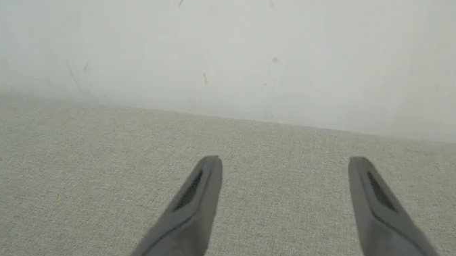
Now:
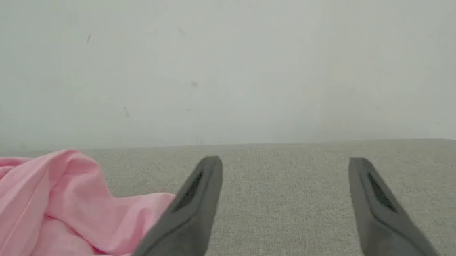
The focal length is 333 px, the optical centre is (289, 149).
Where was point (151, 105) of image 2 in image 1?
[229, 75]
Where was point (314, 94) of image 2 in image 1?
[396, 85]
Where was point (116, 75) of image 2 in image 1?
[200, 41]
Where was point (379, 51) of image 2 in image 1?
out of view
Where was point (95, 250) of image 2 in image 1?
hidden
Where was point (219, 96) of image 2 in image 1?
[297, 74]
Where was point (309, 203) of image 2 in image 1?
hidden
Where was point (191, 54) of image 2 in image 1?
[277, 29]
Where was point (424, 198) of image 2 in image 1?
out of view
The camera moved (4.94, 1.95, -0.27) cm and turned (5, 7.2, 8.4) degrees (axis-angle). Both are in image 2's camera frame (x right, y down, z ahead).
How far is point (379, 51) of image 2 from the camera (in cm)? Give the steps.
In image 1: out of view, so can't triangulate
Depth by eye ≈ 56.1 cm
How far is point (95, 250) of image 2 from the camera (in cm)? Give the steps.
In image 1: hidden, so can't triangulate
Depth by eye ≈ 23.5 cm
